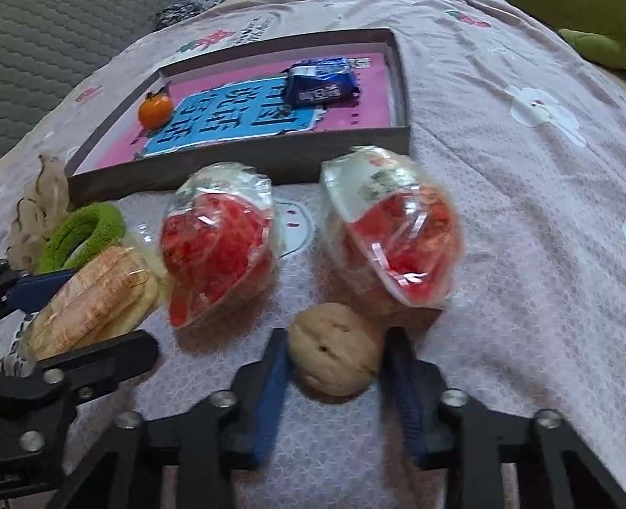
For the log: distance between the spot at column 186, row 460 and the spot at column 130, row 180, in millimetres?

210 mm

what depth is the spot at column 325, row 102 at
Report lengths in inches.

9.7 in

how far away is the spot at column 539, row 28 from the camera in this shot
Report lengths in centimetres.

30.9 cm

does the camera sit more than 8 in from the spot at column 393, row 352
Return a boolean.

False

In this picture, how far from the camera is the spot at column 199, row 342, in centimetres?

12.8 cm

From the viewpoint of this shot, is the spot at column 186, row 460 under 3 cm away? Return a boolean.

False

